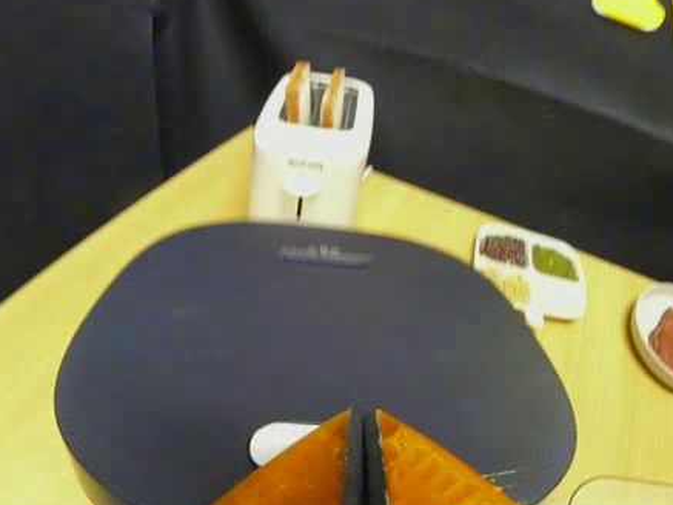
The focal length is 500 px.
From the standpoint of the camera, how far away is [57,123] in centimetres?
71.6

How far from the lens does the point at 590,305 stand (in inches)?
21.24

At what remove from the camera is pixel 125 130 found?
32.91 inches

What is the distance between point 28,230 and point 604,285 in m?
0.948

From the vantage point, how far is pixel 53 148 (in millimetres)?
737

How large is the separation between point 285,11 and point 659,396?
2.595ft

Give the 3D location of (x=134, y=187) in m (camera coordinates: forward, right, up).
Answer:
(0.933, -0.412, 0.144)

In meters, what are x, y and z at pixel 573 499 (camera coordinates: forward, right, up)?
(0.341, 0.197, -0.250)

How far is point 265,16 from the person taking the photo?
0.691 m

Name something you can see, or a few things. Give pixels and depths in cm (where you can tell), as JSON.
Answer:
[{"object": "divided dish", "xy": [527, 271], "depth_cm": 55.6}, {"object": "toaster", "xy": [313, 145], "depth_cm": 43.9}, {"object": "white button", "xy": [274, 441]}, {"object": "rice cooker", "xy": [313, 353]}]

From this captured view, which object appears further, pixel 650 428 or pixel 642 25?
pixel 642 25

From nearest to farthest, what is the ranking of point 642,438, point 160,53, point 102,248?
point 642,438 → point 102,248 → point 160,53

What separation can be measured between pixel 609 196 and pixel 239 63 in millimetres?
663

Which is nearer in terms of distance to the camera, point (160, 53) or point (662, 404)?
point (662, 404)

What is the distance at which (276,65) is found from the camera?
29.15 inches

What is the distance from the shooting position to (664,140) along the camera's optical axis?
0.598 meters

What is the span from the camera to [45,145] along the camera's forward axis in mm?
719

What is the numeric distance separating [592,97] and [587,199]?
0.613ft
